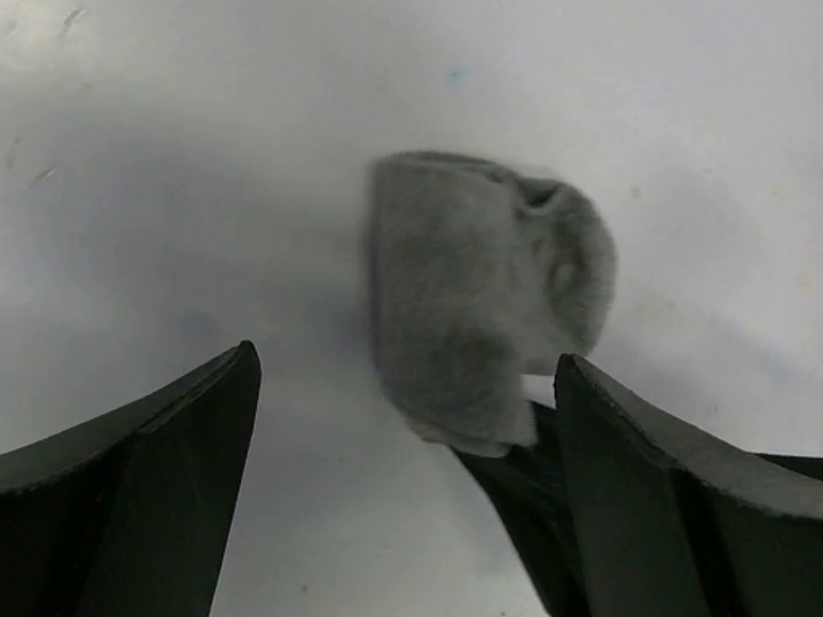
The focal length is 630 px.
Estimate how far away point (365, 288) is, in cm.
21.6
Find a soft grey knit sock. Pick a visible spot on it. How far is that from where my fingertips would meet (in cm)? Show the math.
Where the fingertips would meet: pixel (406, 365), depth ≈ 14.9 cm
Soft grey knit sock: pixel (492, 261), depth ≈ 19.2 cm
Forward = object depth − fingertip depth = 19.2 − 14.9 = 4.3 cm
Right of the fingertips ≈ 2.4 cm
Down from the fingertips ≈ -2.7 cm
Total distance = √(forward² + right² + down²) = √(4.3² + 2.4² + (-2.7)²) = 5.6 cm
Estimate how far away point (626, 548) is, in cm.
9.5
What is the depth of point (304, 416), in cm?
21.5
